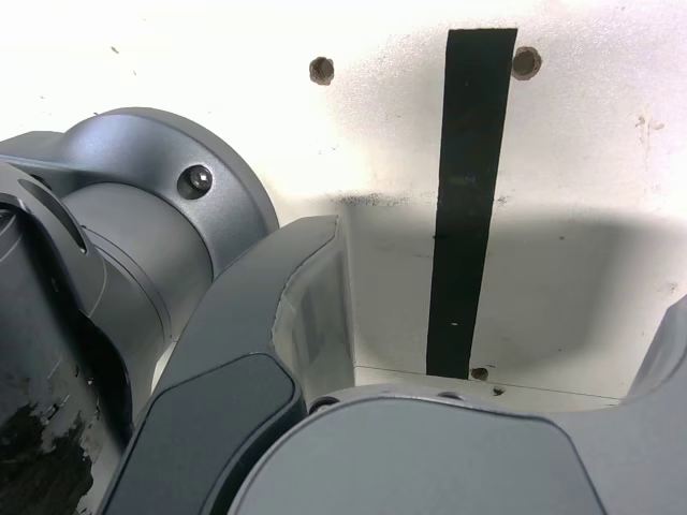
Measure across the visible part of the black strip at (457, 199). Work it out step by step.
Physical size: about 1.9 cm
Opposite edges: (438, 197), (492, 204)
Apparent size = sqrt((492 - 438)^2 + (204 - 197)^2) = 54 px
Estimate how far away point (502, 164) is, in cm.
14.4
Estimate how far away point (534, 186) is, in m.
0.146
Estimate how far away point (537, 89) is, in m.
0.130
